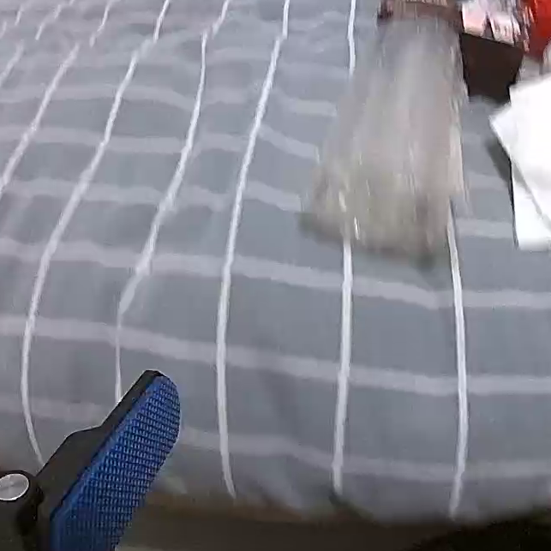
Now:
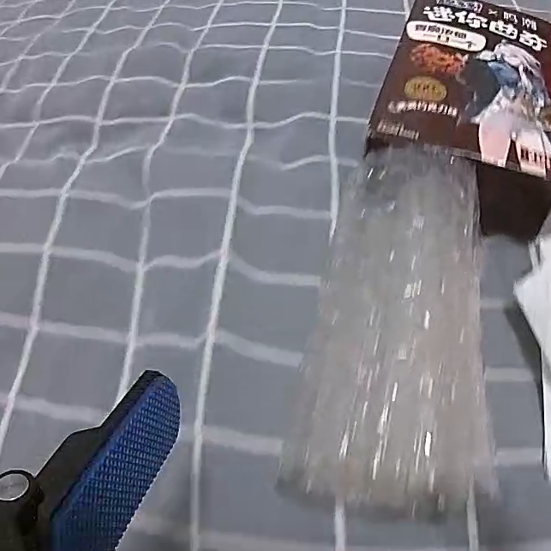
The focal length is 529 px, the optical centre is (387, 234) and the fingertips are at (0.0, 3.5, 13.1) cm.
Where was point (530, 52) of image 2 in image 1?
out of view
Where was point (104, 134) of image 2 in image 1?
[165, 27]
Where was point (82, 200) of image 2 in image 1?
[149, 65]
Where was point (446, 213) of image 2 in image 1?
[435, 56]
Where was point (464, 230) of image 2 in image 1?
[448, 67]
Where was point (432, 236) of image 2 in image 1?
[423, 69]
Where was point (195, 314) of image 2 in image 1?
[242, 125]
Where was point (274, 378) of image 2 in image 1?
[298, 164]
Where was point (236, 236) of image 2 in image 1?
[275, 81]
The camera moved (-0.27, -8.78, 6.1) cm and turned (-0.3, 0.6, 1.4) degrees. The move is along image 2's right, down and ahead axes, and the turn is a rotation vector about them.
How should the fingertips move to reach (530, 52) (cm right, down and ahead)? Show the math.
Same point in image 1: out of view, so can't triangulate
Depth: about 27.8 cm
Right of the camera: about 8.1 cm
Down from the camera: about -10.2 cm
From the fingertips = (right, down, depth) - fingertips = (8.1, -10.2, 27.8) - (0.0, 3.5, 13.1) = (8.1, -13.7, 14.7) cm
Between the fingers? no
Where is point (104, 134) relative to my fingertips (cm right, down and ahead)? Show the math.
Same point in image 1: (165, 27)
Lens distortion: too large to triangulate
Depth: about 27.1 cm
Right of the camera: about -16.4 cm
Down from the camera: about -5.8 cm
From the fingertips = (right, down, depth) - fingertips = (-16.4, -5.8, 27.1) - (0.0, 3.5, 13.1) = (-16.4, -9.3, 14.0) cm
Between the fingers? no
